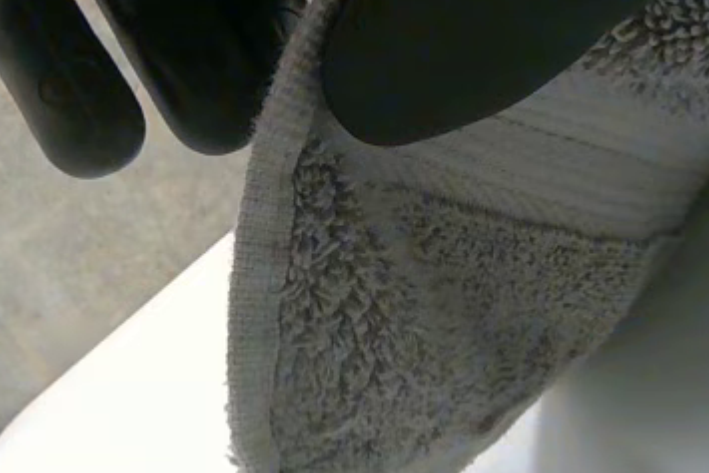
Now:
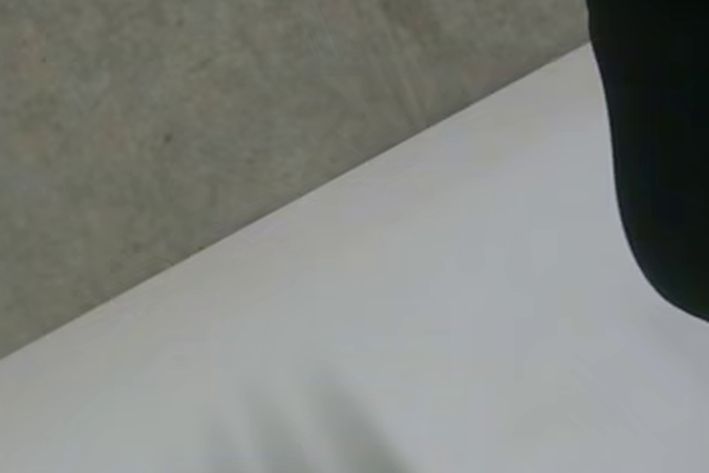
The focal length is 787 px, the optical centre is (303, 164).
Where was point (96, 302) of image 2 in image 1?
[179, 269]
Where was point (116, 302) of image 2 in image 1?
[197, 265]
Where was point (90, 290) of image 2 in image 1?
[171, 259]
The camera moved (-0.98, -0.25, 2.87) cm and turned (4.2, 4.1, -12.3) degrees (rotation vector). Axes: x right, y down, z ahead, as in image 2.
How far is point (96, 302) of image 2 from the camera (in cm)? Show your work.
Match in image 1: (179, 269)
Lens distortion: small
Without the rotation = (179, 269) rotated by (-4.2, -4.1, 12.3) degrees = (93, 294)
Parallax in y = 294 - 302 = -8 px, too small to triangulate
Depth by eye: about 66.7 cm
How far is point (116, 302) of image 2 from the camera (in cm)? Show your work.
Match in image 1: (197, 265)
Lens distortion: small
Without the rotation = (197, 265) rotated by (-4.2, -4.1, 12.3) degrees = (112, 294)
Parallax in y = 294 - 302 = -8 px, too small to triangulate
Depth by eye: about 65.6 cm
